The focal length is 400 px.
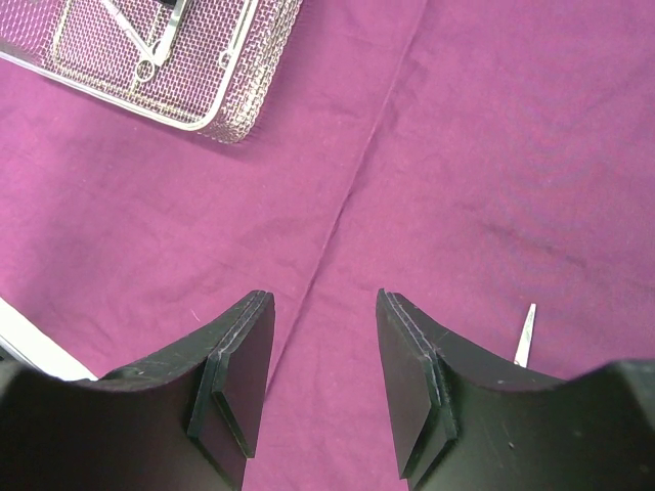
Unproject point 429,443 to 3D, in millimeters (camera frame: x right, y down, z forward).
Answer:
(20, 39, 78)

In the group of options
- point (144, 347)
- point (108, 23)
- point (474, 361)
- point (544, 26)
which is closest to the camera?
point (474, 361)

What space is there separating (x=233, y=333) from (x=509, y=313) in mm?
248

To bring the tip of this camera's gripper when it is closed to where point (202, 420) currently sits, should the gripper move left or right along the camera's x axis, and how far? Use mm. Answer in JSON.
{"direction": "left", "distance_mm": 18}

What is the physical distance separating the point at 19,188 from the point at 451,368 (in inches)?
23.46

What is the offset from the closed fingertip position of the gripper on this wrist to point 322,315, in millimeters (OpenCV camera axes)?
(1, 42, 194)

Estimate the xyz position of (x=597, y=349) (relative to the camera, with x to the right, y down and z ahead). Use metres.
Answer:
(0.183, 0.071, 0.269)

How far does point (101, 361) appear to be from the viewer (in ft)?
1.420

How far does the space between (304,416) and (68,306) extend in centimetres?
30.9

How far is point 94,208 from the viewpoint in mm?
449

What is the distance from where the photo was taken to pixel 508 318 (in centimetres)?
29.1

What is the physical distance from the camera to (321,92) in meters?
0.355

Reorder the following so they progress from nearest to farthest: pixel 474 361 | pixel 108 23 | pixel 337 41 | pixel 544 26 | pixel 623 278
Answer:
pixel 474 361, pixel 623 278, pixel 544 26, pixel 337 41, pixel 108 23

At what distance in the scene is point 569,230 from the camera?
27.9 centimetres

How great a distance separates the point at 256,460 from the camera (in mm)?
358

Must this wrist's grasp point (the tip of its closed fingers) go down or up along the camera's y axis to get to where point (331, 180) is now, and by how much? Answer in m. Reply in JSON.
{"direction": "up", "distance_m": 0.073}

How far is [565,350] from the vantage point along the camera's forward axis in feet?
0.906

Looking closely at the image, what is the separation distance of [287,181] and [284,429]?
0.218 meters

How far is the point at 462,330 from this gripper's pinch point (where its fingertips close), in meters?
0.191

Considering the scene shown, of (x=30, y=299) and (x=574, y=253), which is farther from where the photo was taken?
(x=30, y=299)

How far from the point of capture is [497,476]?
0.055 metres

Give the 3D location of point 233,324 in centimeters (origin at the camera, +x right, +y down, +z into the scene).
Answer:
(-2.4, 2.1, 10.5)

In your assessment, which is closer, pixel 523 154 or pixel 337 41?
pixel 523 154

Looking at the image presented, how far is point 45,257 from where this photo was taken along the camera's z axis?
0.475m

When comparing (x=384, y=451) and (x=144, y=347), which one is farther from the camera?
(x=144, y=347)

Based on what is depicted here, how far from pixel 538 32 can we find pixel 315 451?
37.3cm

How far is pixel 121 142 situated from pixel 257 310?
401 millimetres
